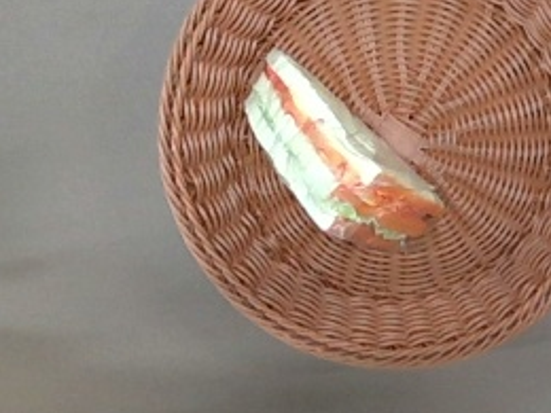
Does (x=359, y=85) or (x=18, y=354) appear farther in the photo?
(x=18, y=354)

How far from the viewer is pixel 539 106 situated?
1.723 feet

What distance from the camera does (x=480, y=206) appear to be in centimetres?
54.5

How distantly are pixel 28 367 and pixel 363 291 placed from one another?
0.261 metres

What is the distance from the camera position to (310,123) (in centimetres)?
49.7

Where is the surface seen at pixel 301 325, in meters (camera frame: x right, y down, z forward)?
(0.018, 0.079, 0.547)

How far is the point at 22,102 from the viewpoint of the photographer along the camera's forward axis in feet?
1.996

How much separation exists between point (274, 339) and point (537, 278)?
198 mm

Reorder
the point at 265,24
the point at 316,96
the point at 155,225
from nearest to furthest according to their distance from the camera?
the point at 316,96 < the point at 265,24 < the point at 155,225

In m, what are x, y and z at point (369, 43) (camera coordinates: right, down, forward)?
(0.063, -0.107, 0.547)

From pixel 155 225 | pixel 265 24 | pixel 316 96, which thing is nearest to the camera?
pixel 316 96

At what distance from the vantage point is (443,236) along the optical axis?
1.815ft

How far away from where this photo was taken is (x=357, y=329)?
548 mm

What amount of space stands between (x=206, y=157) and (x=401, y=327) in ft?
0.559

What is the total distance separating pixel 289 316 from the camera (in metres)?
0.548

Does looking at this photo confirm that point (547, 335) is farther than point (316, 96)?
Yes

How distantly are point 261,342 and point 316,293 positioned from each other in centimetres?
6.7

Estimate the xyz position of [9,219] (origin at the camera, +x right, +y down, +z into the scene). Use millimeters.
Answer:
(-187, 11, 624)

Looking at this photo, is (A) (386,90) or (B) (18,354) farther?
(B) (18,354)

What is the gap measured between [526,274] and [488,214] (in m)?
0.048

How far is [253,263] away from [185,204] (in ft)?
0.200

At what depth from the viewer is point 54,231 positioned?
619 mm

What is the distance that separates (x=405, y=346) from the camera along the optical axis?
1.750 ft
